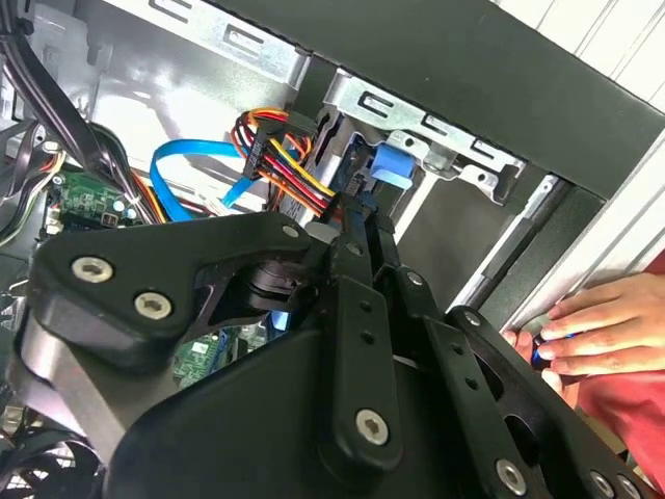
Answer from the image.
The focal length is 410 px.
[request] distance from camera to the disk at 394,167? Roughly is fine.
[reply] 16 centimetres, roughly.
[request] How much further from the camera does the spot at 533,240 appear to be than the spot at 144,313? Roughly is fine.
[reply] About 10 centimetres.
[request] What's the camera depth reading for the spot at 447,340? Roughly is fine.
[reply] Somewhere near 10 centimetres.
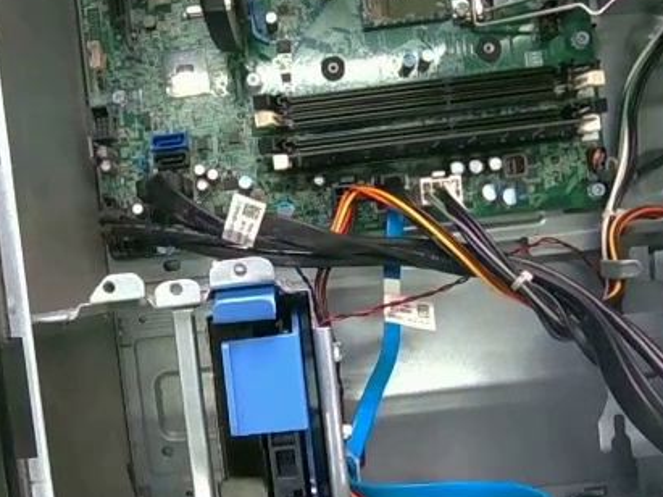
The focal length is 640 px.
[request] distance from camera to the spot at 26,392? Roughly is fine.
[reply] 16 centimetres, roughly.
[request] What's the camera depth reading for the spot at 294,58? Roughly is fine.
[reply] Somewhere near 32 centimetres.
